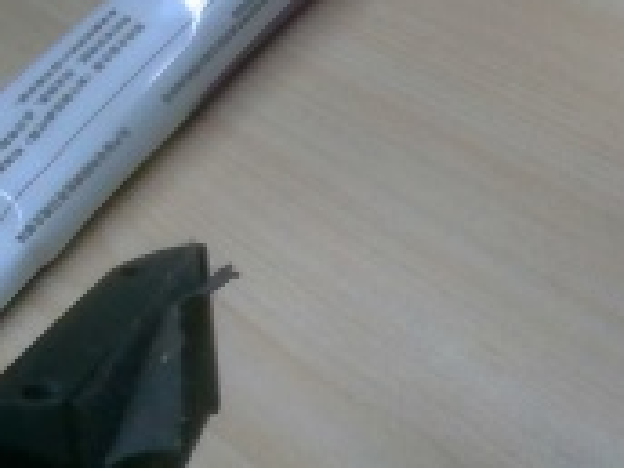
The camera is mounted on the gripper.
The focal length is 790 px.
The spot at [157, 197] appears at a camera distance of 18.6 centimetres.
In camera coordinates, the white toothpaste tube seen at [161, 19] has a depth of 18.5 centimetres.
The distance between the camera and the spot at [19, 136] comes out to 17.8 centimetres.
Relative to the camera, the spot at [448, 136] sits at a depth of 17.9 centimetres.
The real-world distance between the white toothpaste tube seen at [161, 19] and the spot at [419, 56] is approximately 6.2 centimetres.
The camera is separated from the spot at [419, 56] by 19.6 centimetres.
